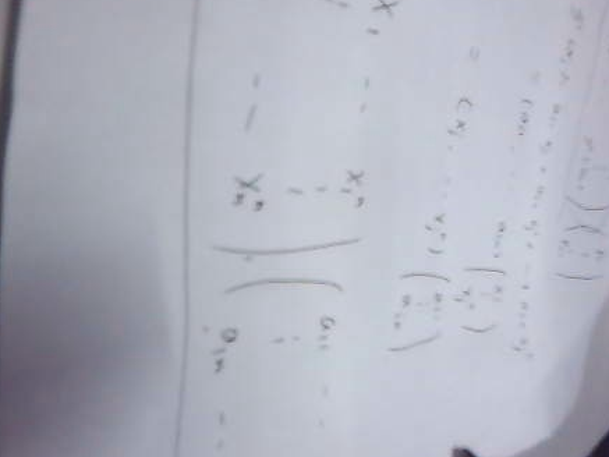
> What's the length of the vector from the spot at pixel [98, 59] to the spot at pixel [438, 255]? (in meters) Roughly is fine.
Approx. 0.13 meters
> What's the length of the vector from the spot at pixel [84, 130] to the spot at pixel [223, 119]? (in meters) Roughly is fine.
Approx. 0.03 meters
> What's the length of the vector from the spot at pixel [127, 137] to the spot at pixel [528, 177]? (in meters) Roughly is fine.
Approx. 0.17 meters
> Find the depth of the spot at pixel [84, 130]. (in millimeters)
Approx. 105 millimeters
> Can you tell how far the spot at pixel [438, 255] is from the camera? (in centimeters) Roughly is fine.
Approx. 20 centimeters
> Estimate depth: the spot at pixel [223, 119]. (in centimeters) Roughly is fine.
Approx. 13 centimeters
